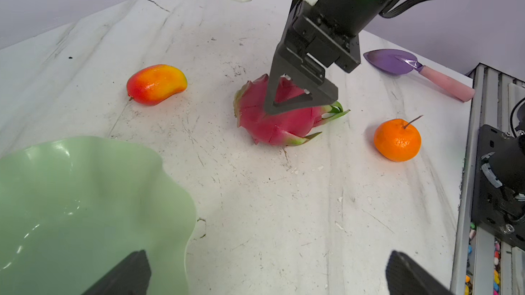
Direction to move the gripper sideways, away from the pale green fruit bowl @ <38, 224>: right.
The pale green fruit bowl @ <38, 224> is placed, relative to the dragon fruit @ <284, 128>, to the left in this shot.
